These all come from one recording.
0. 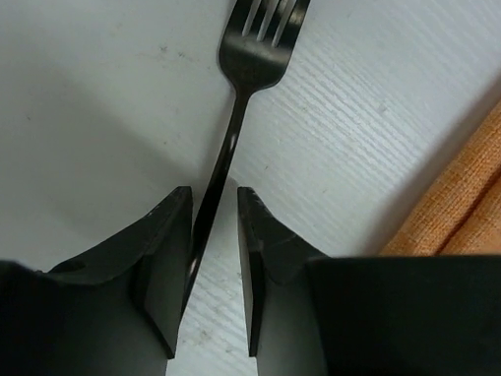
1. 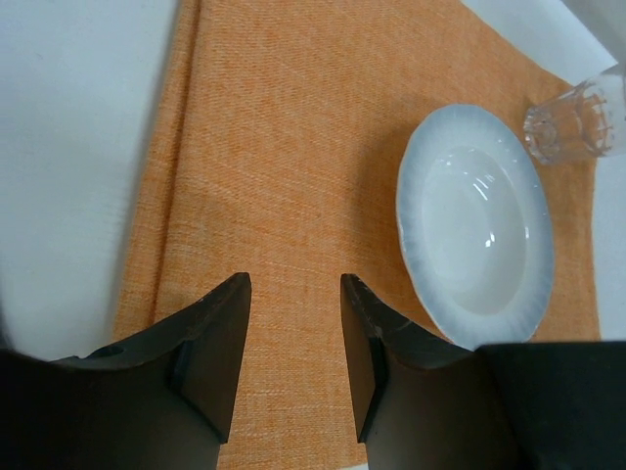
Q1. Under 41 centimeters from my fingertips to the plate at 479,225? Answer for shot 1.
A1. Yep.

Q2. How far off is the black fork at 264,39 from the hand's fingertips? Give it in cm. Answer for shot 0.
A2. 6.0

